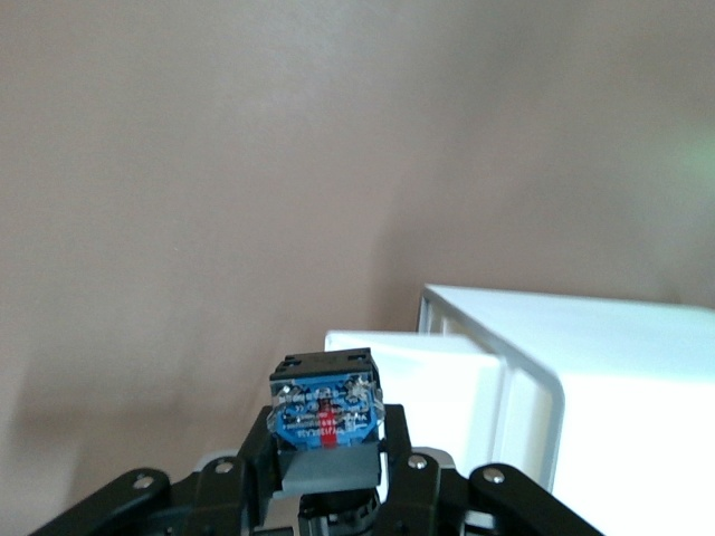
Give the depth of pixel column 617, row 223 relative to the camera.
about 51.3 centimetres
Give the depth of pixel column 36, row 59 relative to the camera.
about 41.3 centimetres
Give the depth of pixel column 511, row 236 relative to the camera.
about 50.0 centimetres
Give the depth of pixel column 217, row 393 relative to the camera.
about 48.8 centimetres
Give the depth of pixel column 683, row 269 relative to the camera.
about 53.5 centimetres
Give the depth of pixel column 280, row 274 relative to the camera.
about 47.6 centimetres
